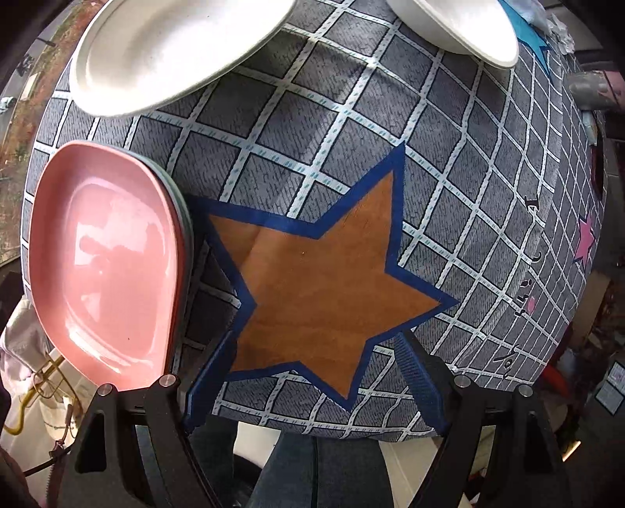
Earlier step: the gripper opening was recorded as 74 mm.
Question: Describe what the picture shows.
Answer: A fisheye view shows a two-fingered gripper over a table with a grey checked covering, a large orange-brown star with a blue border, a stack of dishes topped by a pink one, and white dishes at the far side.

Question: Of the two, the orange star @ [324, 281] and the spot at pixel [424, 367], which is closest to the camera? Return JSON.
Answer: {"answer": "spot at pixel [424, 367]"}

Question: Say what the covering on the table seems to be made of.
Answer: It seems to be made of fabric or a cloth-like material.

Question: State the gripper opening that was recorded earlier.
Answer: 74 mm

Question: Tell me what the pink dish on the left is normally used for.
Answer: It is normally used for holding or serving food.

